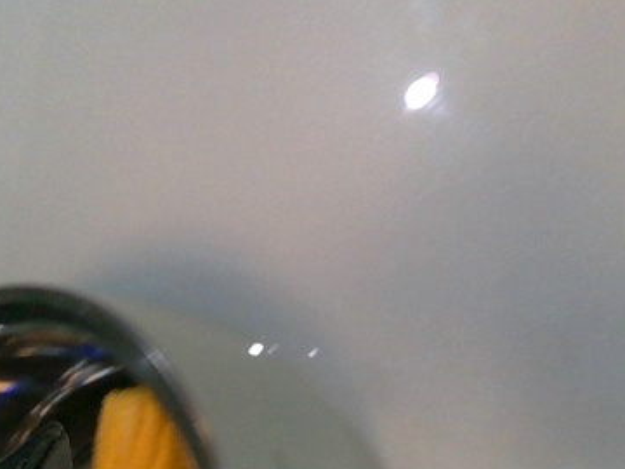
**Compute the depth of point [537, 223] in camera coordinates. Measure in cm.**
It's roughly 37.0 cm from the lens.

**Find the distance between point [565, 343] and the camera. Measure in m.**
I'd say 0.342 m.

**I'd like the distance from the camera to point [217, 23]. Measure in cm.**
Around 51.1 cm.

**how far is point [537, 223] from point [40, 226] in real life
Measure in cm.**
Around 35.0 cm, point to point.

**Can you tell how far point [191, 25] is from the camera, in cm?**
About 52.1 cm.

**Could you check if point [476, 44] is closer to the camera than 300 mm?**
No.

